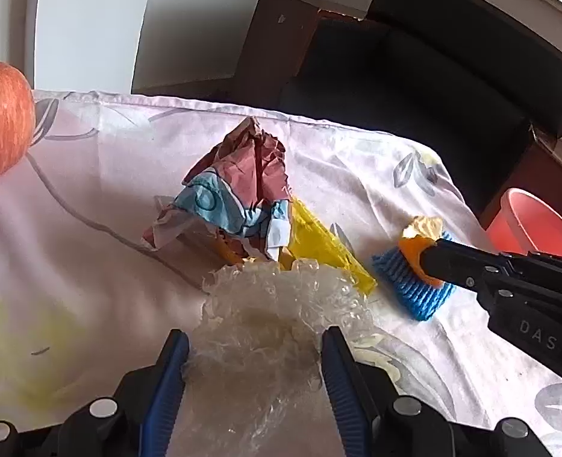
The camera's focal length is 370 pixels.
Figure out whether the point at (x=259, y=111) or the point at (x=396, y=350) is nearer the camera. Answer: The point at (x=396, y=350).
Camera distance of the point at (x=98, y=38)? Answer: 0.707 m.
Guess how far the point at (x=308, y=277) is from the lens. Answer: 0.145 m.
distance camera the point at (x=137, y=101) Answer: 0.275 m.
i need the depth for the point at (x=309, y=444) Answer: 0.149 m.
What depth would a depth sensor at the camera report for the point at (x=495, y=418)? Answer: 0.191 m.
